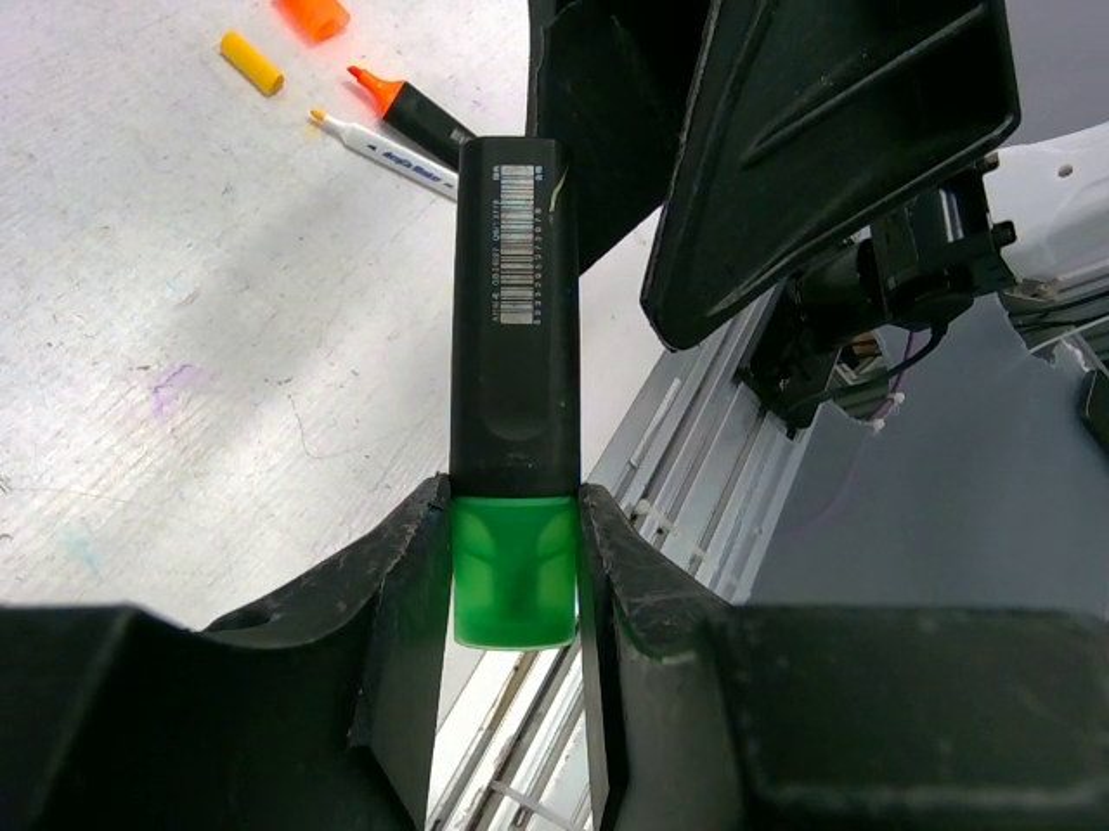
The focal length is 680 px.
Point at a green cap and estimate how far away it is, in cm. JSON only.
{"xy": [513, 544], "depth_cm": 13.7}
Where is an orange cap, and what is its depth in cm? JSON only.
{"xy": [383, 90], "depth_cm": 36.5}
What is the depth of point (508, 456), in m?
0.136
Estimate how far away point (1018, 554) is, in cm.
60.3
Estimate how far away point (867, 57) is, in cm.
12.4
